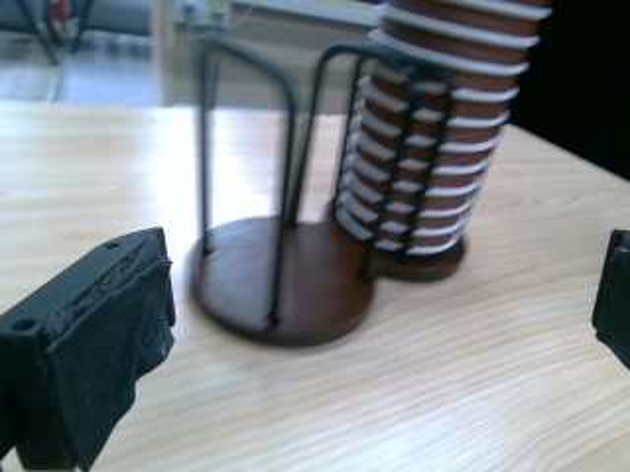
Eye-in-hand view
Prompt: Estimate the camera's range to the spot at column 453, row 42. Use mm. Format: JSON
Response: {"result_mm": 203}

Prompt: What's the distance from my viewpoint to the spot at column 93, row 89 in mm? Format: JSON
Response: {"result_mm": 2476}

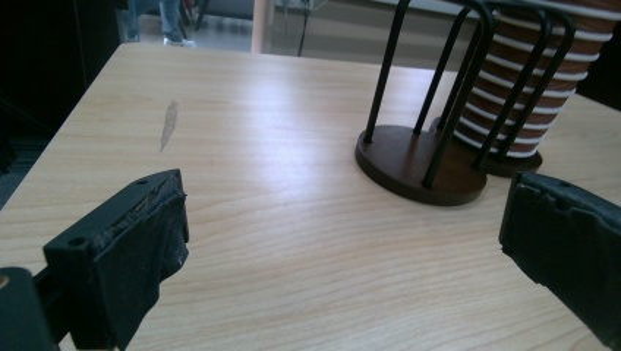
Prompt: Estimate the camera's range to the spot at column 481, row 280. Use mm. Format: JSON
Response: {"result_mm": 178}

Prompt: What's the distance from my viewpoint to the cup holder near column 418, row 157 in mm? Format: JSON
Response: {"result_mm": 265}

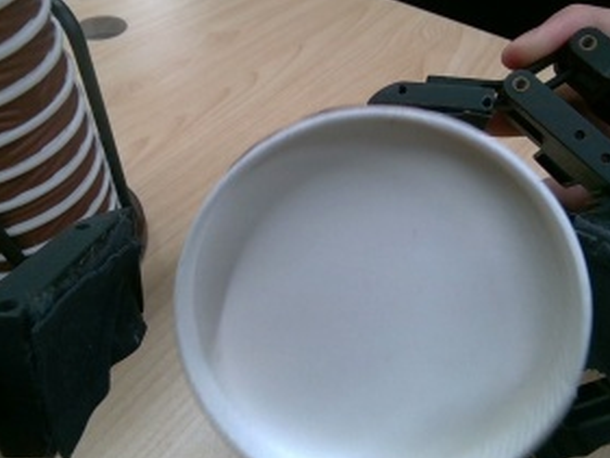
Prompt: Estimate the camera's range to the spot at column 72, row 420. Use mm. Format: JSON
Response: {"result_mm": 72}

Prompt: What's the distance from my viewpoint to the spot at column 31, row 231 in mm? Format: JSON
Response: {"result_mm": 196}

